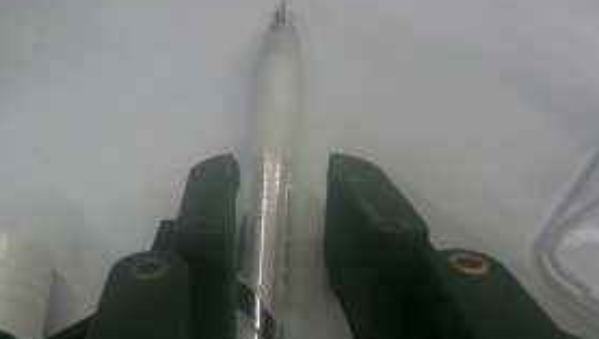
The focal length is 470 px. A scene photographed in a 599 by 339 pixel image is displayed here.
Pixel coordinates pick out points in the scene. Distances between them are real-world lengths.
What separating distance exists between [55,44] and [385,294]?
122 mm

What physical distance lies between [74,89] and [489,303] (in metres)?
0.117

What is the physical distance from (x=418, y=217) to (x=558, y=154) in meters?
0.066

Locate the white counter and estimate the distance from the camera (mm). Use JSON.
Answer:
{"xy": [7, 70], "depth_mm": 131}

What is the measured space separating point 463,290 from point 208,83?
9.1 cm

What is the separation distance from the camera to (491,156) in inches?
4.85

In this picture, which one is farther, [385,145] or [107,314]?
[385,145]

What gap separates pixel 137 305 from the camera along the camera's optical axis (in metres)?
0.060

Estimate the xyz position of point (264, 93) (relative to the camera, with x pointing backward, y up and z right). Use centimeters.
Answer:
(-12.5, 2.0, -0.9)

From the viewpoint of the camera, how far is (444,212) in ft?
0.377

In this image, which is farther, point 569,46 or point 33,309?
point 569,46

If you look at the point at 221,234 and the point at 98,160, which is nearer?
the point at 221,234

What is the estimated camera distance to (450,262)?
0.073 m

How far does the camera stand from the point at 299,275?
106 mm

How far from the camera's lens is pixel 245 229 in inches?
3.94

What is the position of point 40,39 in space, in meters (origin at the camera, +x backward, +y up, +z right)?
(-0.137, 0.040, -0.079)

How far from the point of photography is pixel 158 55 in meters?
0.136

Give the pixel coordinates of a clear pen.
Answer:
[271,102]

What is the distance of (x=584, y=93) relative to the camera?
13.4 cm
